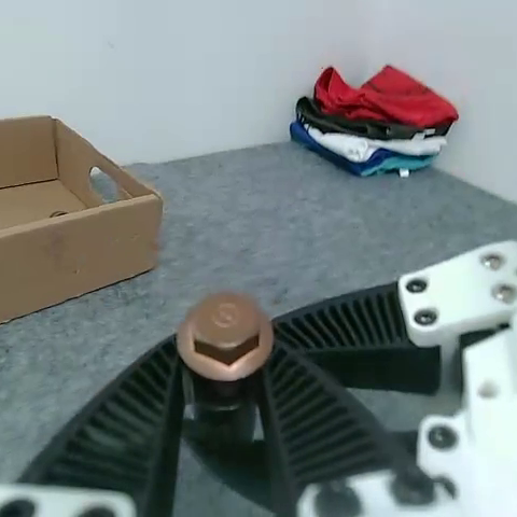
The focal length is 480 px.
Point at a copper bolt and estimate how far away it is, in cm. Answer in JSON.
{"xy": [226, 333], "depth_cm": 10.0}
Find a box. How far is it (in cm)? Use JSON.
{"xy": [15, 236], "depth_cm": 30.1}
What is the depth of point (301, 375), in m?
0.104
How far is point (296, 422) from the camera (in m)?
0.092
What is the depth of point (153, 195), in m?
0.362
